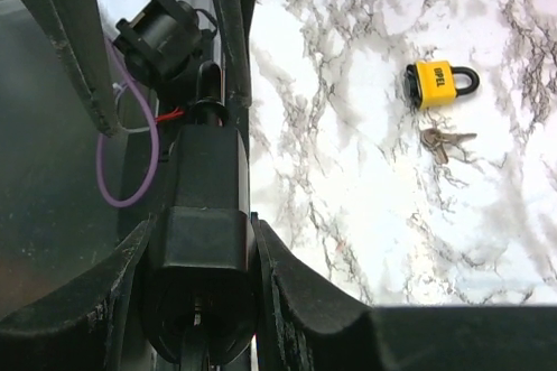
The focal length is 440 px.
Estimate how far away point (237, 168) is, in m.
0.115
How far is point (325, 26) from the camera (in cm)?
55.9
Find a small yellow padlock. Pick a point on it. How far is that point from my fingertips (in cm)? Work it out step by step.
Where the fingertips would meet: pixel (205, 230), depth ≈ 14.9 cm
Small yellow padlock: pixel (430, 87), depth ≈ 44.8 cm
Forward = object depth - fingertip depth = 44.8 - 14.9 = 29.9 cm
Right of the fingertips ≈ 21.8 cm
Down from the fingertips ≈ -10.5 cm
Distance = √(forward² + right² + down²) = √(29.9² + 21.8² + (-10.5)²) = 38.5 cm
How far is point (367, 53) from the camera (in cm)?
52.2
